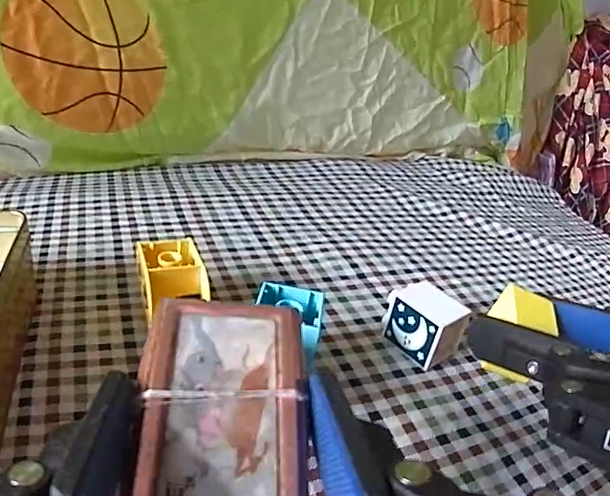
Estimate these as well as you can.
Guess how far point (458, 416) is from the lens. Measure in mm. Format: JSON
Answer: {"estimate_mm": 228}
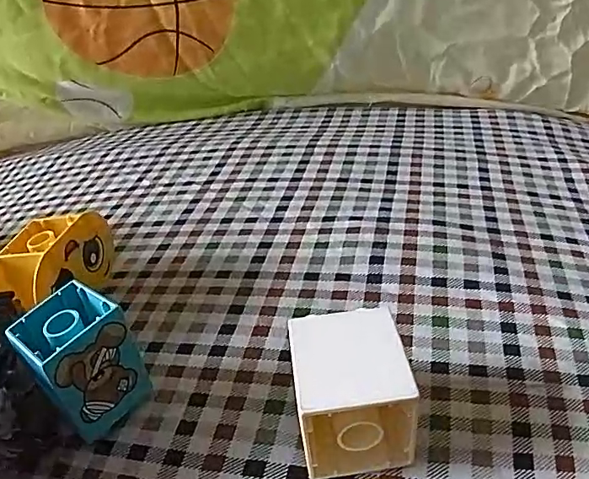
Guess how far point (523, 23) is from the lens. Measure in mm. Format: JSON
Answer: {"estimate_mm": 347}
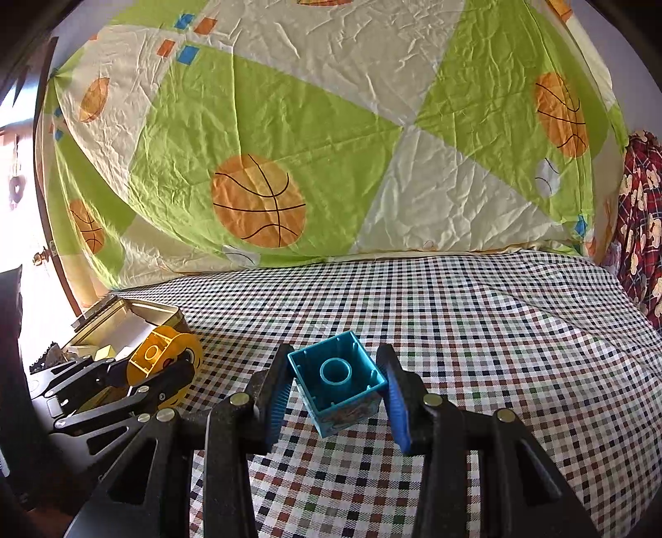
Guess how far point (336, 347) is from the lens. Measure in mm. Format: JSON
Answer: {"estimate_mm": 112}
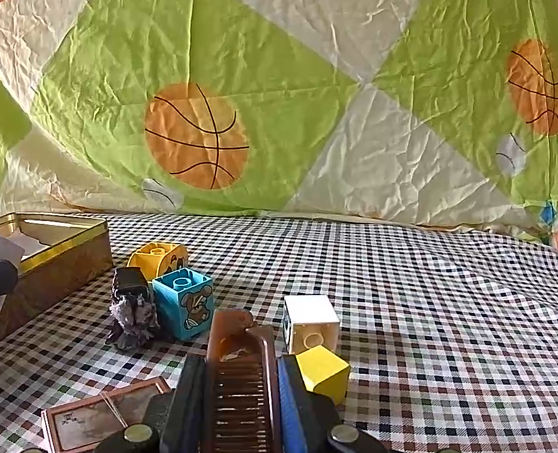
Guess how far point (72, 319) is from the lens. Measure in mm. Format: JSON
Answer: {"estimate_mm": 251}
